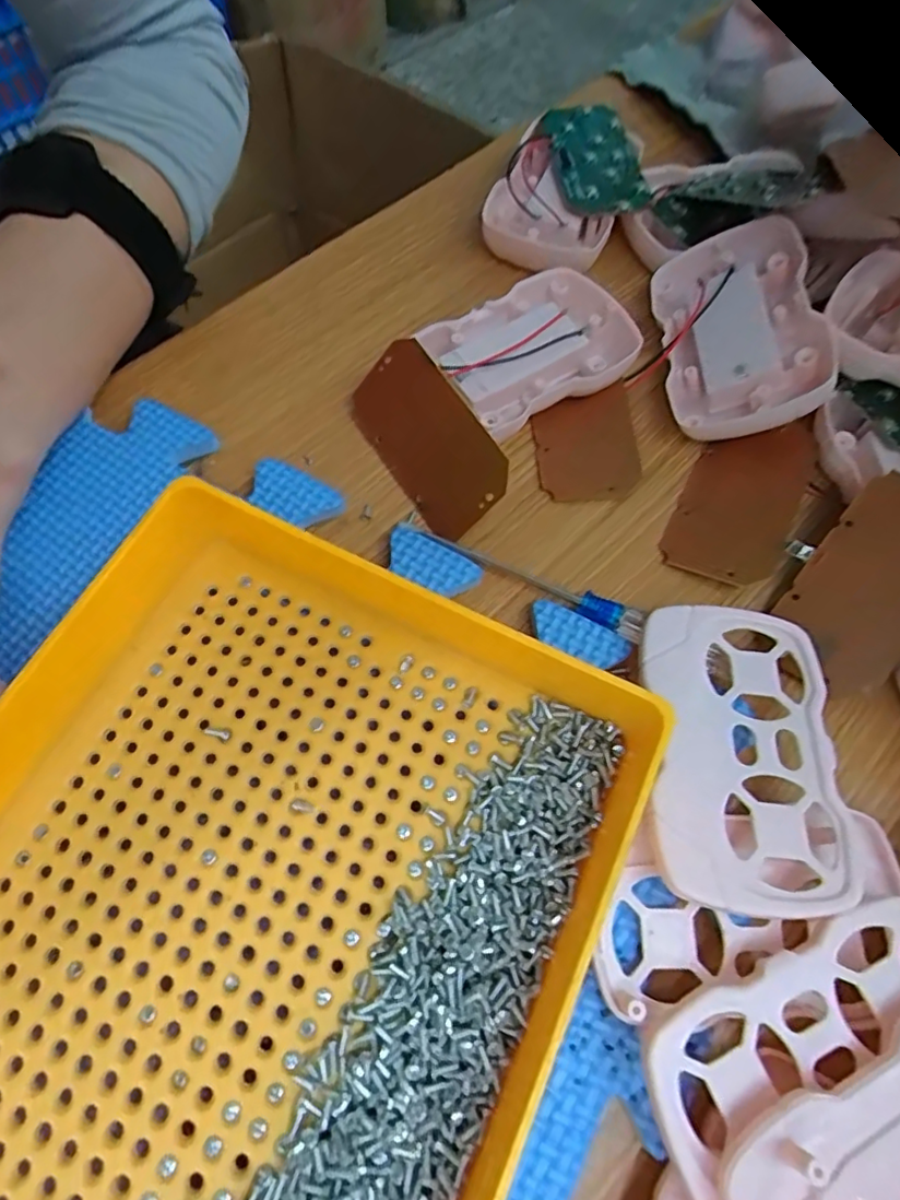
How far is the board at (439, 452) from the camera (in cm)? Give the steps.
Edge pixels: (373, 366), (484, 516)
Real span ≈ 6.7 cm
Span in the image = √((484 - 373)² + (516 - 366)²) = 187 px
Focal length ≈ 630 px
Depth = focal length · real span / span in the image = 630 · 6.7 / 187 = 22.6 cm
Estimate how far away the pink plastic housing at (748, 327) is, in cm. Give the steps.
Edge pixels: (711, 238), (772, 430)
Real span ≈ 7.8 cm
Span in the image = √((772 - 711)² + (430 - 238)²) = 201 px
Depth = focal length · real span / span in the image = 630 · 7.8 / 201 = 24.4 cm
